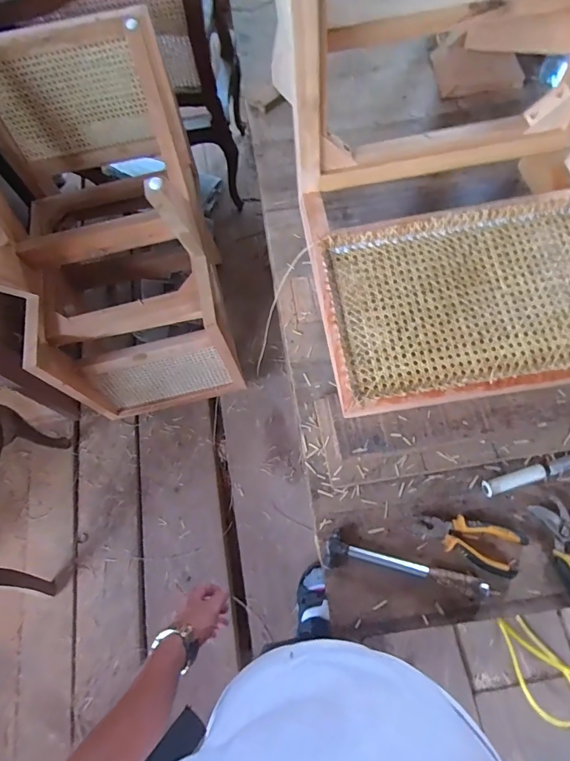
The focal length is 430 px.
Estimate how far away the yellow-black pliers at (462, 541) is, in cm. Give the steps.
Edges: (423, 527), (515, 560)
Actual span across the line of sight ~ 15.0 cm
Span in the image = sqrt((515 - 423)**2 + (560 - 527)**2) = 98 px
Distance from the camera = focal length * actual span / span in the image = 430 * 15.0 / 98 = 65.8 cm
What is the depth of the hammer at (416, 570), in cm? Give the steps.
Edges: (325, 549), (487, 583)
Actual span across the line of sight ~ 25.0 cm
Span in the image = sqrt((487 - 325)**2 + (583 - 549)**2) = 166 px
Distance from the camera = focal length * actual span / span in the image = 430 * 25.0 / 166 = 64.8 cm
